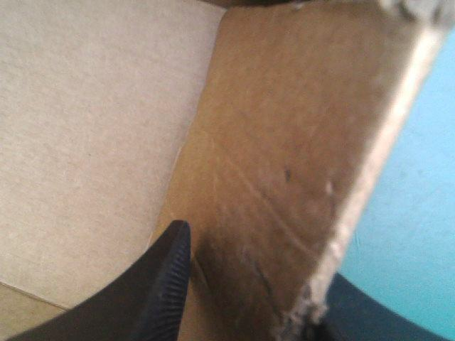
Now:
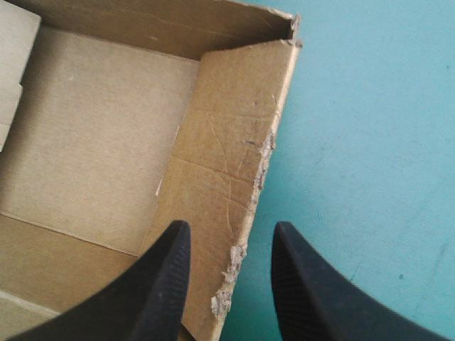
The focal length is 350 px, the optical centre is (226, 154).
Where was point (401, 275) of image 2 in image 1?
out of view
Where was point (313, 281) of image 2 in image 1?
on the gripper
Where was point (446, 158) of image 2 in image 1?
out of view
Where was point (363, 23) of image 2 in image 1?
out of view
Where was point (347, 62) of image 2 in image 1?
out of view
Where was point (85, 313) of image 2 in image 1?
on the gripper
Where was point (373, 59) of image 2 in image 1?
out of view
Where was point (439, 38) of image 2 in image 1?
out of view
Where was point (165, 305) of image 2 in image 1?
on the gripper
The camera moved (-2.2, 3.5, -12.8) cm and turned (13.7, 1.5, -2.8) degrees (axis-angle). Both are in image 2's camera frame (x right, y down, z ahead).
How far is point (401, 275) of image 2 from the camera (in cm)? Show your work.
Same point in image 1: out of view, so can't triangulate
Depth by eye ~ 27.6 cm
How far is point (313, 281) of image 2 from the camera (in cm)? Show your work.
Same point in image 1: it moves with the camera, so can't triangulate
Depth by eye ~ 8.2 cm
